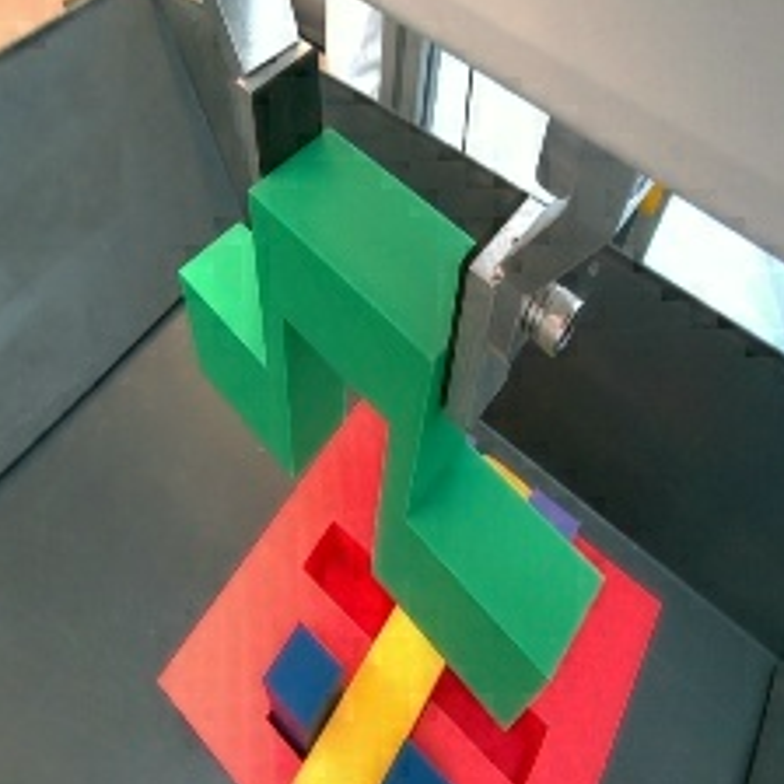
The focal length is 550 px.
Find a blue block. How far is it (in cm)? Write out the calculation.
Pixel: (306, 680)
Opposite edges: (270, 667), (331, 708)
Size in the image = sqrt((331 - 270)**2 + (708 - 667)**2) = 73 px
Real size ~ 3.6 cm
Distance = focal length * real size / size in the image = 550 * 3.6 / 73 = 27.1 cm
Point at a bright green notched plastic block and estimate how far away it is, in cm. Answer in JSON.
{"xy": [344, 278], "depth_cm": 13.3}
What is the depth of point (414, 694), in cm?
30.3
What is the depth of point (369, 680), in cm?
30.6
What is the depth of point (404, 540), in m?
0.17
